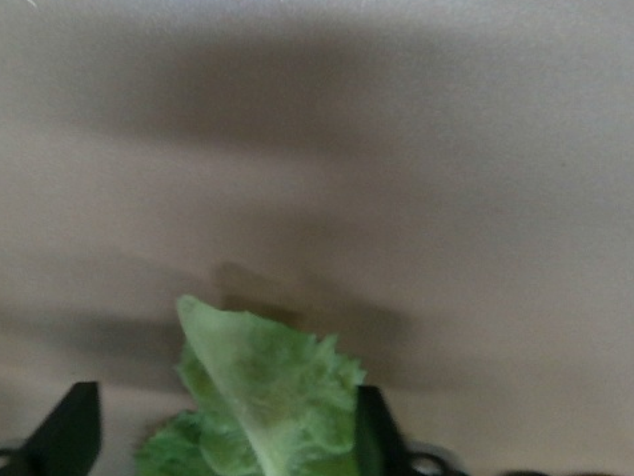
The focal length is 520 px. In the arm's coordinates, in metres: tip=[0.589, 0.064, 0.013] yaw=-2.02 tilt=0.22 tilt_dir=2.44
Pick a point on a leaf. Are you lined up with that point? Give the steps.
Leaf: pixel (256, 428)
Where the gripper would land: (231, 404)
Offset right in the image ≈ 0.008 m
Offset up in the image ≈ -0.006 m
Image right, in the arm's axes = (cos(yaw), sin(yaw)) = (cos(-2.02), sin(-2.02)) = (-0.434, -0.901)
Image up, in the arm's axes = (-sin(yaw), cos(yaw)) = (0.901, -0.434)
Move = offset right × image right + offset up × image up = 0.008 × (-0.434, -0.901) + (-0.006) × (0.901, -0.434) = (-0.009, -0.005) m
Goal = tip + move = (0.589, 0.064) + (-0.009, -0.005) = (0.580, 0.059) m
Length of the move = √((-0.009)² + (-0.005)²) = 0.010 m
Lined up (within 0.02 m)? 0.010 < 0.02, so yes
